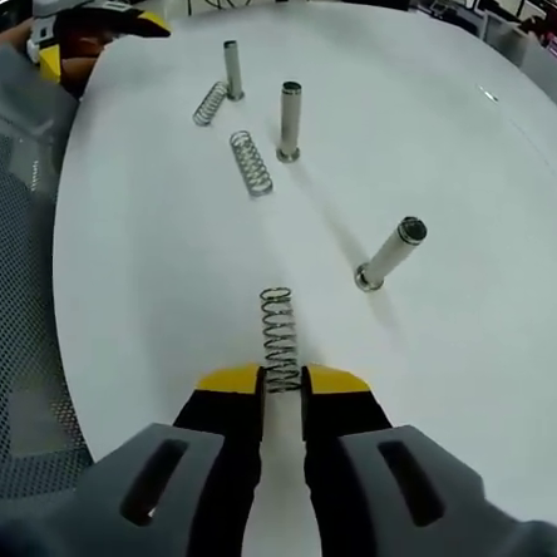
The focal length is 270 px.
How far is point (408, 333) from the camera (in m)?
0.126
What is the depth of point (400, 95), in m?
0.226
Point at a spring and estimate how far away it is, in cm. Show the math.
Location: (281, 365)
Edges: (265, 341), (296, 338)
Size in the image = √((296 − 265)² + (341 − 338)²) = 31 px
Real size ≈ 1.5 cm
Depth = focal length × real size ÷ size in the image = 270 × 1.5 ÷ 31 = 13.1 cm
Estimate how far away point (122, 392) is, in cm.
11.3
